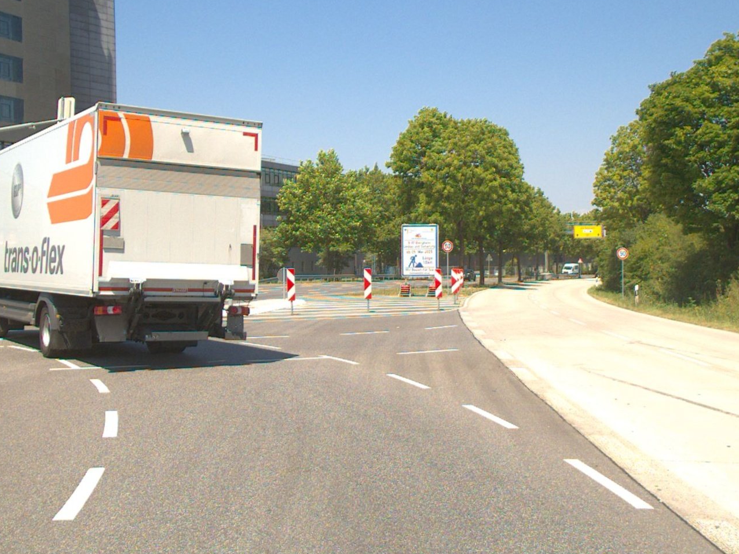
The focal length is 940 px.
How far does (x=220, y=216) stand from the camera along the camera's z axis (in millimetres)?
13488

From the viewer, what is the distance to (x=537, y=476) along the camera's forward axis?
6.72 meters

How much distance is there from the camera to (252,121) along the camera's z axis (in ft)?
45.2

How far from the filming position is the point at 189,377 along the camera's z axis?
1264 centimetres

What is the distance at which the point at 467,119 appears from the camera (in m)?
72.0

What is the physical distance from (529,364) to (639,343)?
6.17 metres

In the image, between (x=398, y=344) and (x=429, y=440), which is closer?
(x=429, y=440)

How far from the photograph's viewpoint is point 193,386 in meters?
11.6

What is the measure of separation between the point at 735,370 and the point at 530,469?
353 inches

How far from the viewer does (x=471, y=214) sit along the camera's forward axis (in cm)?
7176

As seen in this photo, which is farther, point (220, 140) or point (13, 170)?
point (13, 170)

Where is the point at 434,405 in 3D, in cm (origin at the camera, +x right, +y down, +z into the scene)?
(71, 134, 1024)

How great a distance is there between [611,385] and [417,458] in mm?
5795

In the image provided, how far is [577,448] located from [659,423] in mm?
1854

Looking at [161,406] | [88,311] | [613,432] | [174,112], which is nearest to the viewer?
[613,432]

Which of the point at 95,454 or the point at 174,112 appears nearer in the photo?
the point at 95,454

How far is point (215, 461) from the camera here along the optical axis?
280 inches

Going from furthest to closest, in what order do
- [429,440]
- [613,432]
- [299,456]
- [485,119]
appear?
[485,119] → [613,432] → [429,440] → [299,456]

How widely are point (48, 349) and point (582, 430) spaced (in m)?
11.2

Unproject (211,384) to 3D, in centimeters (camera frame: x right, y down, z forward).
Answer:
(-201, 130, 1185)

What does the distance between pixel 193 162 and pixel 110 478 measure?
7.37m

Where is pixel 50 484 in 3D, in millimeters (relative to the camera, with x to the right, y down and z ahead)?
(-2209, 1373, 6495)

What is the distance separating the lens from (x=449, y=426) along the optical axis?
8953 mm
